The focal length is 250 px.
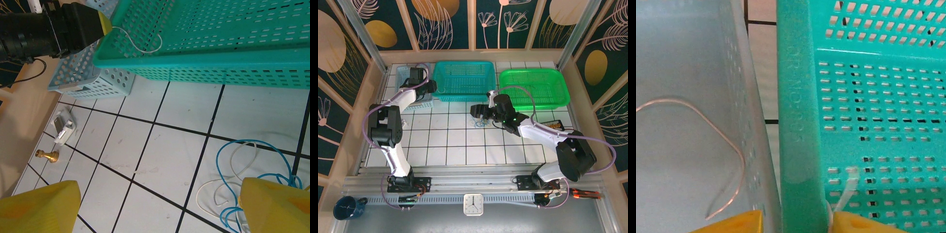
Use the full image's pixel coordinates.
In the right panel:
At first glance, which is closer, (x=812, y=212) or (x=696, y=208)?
(x=812, y=212)

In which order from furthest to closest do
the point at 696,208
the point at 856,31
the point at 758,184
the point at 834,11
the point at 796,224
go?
the point at 856,31, the point at 834,11, the point at 696,208, the point at 758,184, the point at 796,224

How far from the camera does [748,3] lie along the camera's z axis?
250 mm

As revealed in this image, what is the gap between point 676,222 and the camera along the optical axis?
0.168 meters

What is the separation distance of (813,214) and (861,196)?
0.124 metres

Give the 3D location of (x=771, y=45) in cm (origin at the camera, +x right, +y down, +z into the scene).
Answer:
(-1.8, -6.5, 23.7)

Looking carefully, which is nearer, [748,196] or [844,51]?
[748,196]

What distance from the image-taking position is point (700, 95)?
204mm

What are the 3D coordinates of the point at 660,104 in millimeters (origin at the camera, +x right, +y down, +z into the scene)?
(-100, -9, 195)

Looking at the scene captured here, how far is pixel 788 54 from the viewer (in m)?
0.113

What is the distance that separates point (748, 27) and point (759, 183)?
0.541 feet

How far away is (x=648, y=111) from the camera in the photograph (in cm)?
19.2

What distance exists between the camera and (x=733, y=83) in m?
0.192

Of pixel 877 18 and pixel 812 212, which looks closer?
pixel 812 212

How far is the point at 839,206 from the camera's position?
0.192 meters

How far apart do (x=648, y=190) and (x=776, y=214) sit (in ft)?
0.374

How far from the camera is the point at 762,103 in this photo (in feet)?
0.706

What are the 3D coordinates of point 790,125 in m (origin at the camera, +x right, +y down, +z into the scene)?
(0.000, 0.004, 0.100)

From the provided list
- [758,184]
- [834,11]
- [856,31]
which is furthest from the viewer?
[856,31]

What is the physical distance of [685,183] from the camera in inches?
7.02

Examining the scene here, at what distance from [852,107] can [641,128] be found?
16.9 centimetres

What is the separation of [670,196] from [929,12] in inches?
9.78

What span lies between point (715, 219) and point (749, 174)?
44mm
